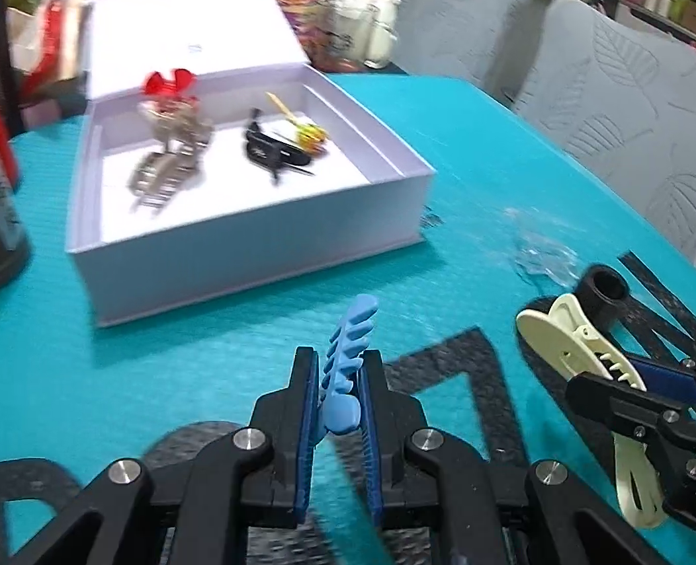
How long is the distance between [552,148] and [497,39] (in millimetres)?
377

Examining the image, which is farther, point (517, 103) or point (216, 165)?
point (517, 103)

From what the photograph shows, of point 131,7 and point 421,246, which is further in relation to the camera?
point 131,7

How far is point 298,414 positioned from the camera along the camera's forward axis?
0.298 ft

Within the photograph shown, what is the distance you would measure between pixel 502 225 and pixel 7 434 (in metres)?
0.37

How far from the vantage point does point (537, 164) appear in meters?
0.39

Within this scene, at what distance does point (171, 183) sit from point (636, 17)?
179.6cm

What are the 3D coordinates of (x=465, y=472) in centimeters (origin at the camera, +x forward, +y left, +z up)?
(7.1, -2.3, -3.7)

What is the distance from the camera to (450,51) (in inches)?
29.16

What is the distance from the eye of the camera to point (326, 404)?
10.7cm

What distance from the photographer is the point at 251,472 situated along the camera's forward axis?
0.248 feet

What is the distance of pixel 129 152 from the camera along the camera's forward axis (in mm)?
329

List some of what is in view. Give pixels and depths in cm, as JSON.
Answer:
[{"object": "silvery clip", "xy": [163, 177], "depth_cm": 27.7}, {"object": "black clip", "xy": [268, 152], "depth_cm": 31.5}, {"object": "teal mat", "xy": [177, 336], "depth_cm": 21.2}, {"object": "blue hair clip", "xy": [346, 370], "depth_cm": 11.4}, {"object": "red clip", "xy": [182, 78], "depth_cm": 28.9}, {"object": "open lavender box", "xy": [256, 238], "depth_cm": 21.8}]

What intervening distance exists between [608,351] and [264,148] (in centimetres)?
28.5

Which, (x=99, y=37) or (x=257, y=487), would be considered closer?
(x=257, y=487)

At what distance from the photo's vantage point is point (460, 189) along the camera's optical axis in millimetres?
341

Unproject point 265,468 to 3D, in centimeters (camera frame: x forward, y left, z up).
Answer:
(7.7, 1.7, -3.9)

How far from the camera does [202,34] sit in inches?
13.81
